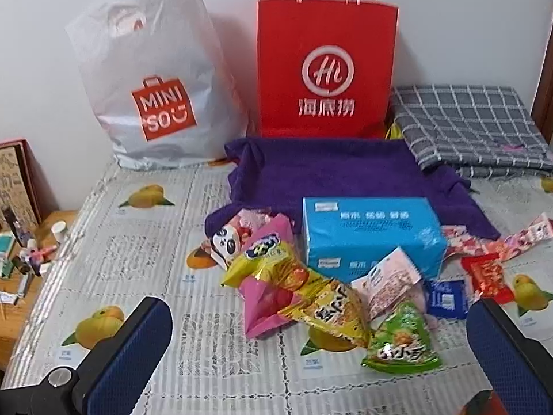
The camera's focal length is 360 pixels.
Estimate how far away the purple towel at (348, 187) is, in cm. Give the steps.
Real span: about 34.2 cm
Edges: (230, 186), (468, 189)
Apparent span = sqrt((468 - 230)^2 + (189 - 186)^2) = 238 px
Distance from the camera = focal length * real span / apparent span = 360 * 34.2 / 238 = 51.7 cm
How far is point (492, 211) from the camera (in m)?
0.515
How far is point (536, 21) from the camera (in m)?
0.637
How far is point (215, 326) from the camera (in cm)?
32.3
